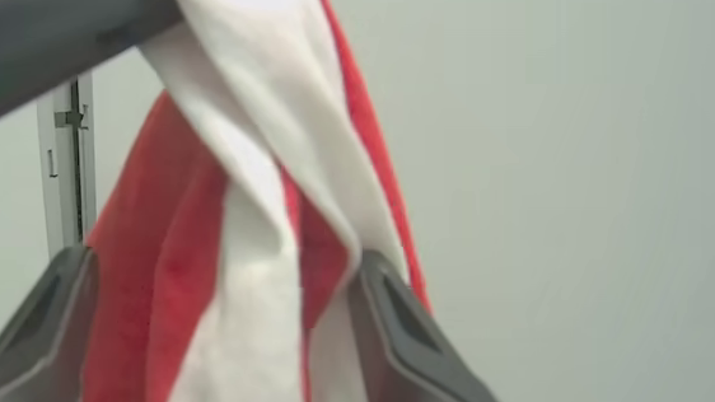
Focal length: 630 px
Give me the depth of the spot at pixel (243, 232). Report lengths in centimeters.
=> It's roughly 10.0 centimeters from the lens.
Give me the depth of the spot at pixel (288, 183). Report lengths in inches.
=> 4.1 inches or so.
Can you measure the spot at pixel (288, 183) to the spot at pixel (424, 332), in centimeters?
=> Close to 3.1 centimeters.
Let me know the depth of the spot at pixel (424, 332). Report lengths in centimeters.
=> Around 9.4 centimeters.
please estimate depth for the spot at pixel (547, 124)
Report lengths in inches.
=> Its depth is about 24.0 inches.
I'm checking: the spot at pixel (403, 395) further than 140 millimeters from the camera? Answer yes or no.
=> No
